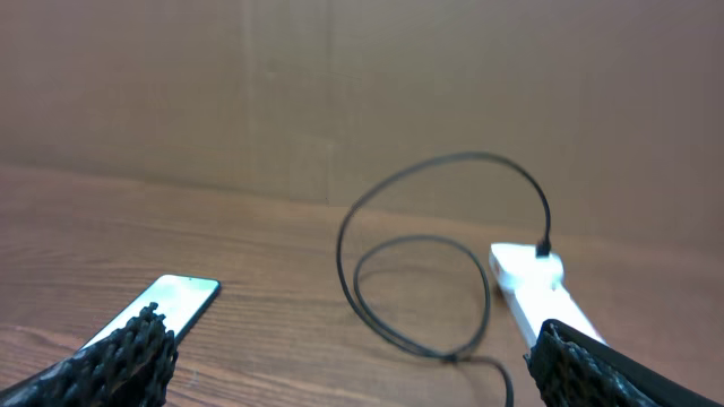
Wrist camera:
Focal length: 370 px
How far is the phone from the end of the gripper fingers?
Roughly 362 millimetres

